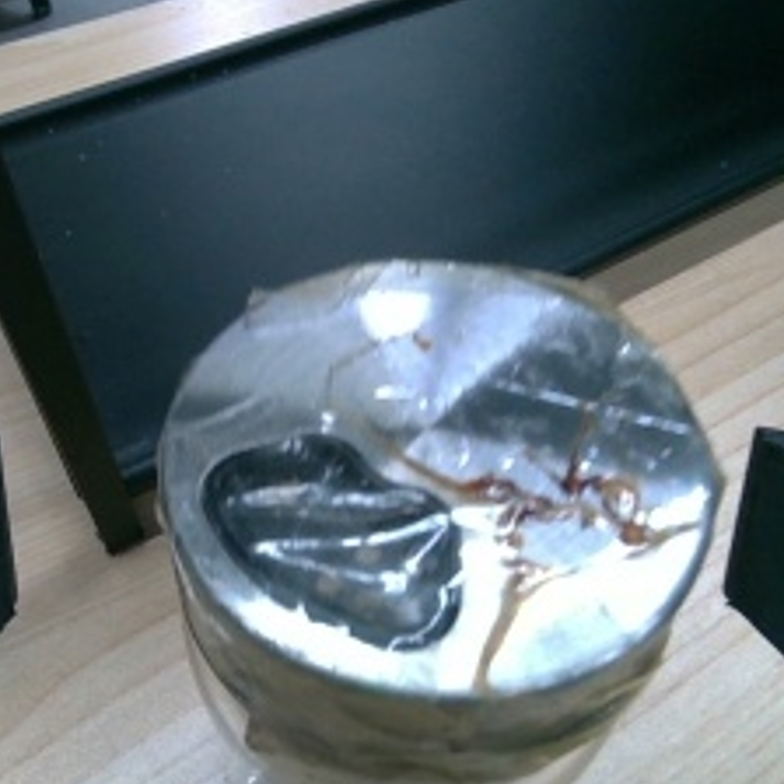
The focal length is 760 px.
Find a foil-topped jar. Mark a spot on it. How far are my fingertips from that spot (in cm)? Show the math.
Where the fingertips would meet: at (352, 463), depth ~ 11.4 cm
Foil-topped jar: at (439, 477), depth ~ 7.4 cm
Forward = object depth - fingertip depth = 7.4 - 11.4 = -4.0 cm
Right of the fingertips ~ 0.5 cm
Down from the fingertips ~ -0.1 cm
Straight-line distance = sqrt(forward**2 + right**2 + down**2) = sqrt((-4.0)**2 + 0.5**2 + (-0.1)**2) = 4.0 cm
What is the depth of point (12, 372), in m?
0.236
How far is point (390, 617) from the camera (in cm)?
6.6
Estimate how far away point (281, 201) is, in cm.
26.5
